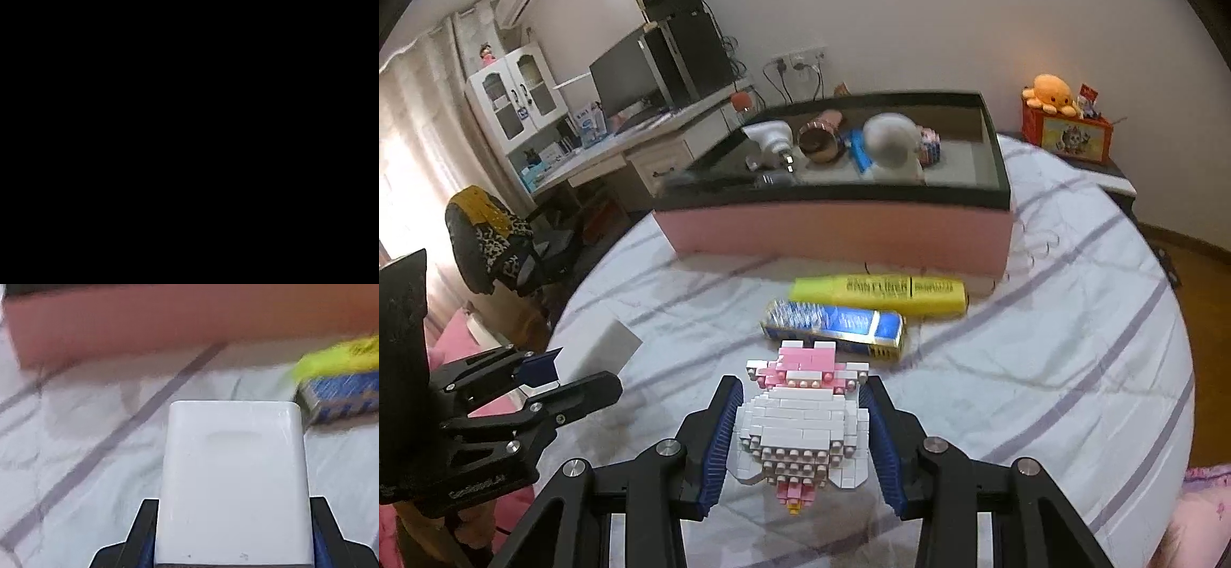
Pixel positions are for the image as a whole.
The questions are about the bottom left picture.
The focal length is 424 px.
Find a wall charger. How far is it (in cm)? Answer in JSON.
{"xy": [232, 486], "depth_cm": 10.5}
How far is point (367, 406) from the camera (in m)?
0.218
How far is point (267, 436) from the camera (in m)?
0.115
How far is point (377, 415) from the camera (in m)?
0.224
